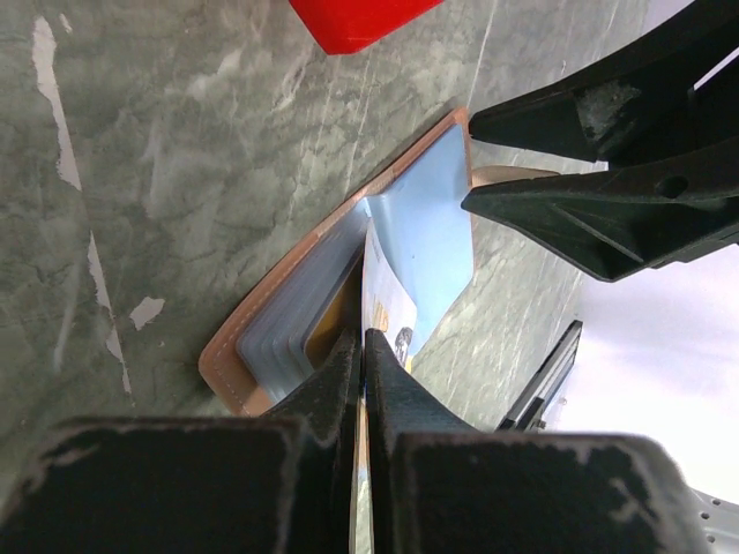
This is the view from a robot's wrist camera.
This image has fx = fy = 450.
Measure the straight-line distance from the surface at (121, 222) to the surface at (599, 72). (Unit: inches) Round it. 8in.
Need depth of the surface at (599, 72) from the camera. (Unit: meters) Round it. 0.19m.
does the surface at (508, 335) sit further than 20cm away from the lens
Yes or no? Yes.
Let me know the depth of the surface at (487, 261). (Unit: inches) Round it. 12in.
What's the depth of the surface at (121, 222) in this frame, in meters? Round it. 0.10m.
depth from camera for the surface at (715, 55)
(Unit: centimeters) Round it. 17cm.
